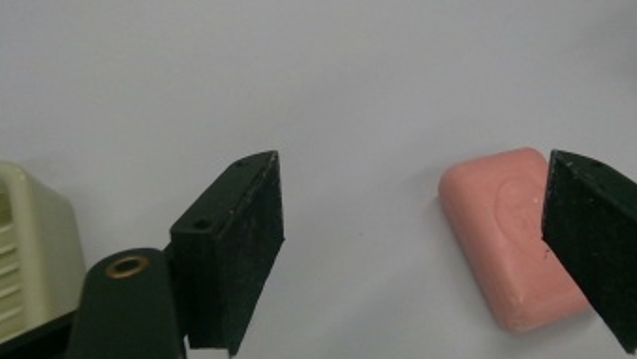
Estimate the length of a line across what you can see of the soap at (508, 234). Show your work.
Actual size ≈ 7.5 cm
Edge pixels: (487, 157), (535, 327)
Size in the image = √((535 − 487)² + (327 − 157)²) = 177 px
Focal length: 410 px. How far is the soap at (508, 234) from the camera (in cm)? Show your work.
Distance = focal length × actual size ÷ size in the image = 410 × 7.5 ÷ 177 = 17.4 cm
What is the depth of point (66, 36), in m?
0.263
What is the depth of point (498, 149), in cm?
23.1
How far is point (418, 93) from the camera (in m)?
0.252
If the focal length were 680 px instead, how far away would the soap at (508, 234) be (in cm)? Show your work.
Distance = focal length × actual size ÷ size in the image = 680 × 7.5 ÷ 177 = 28.8 cm
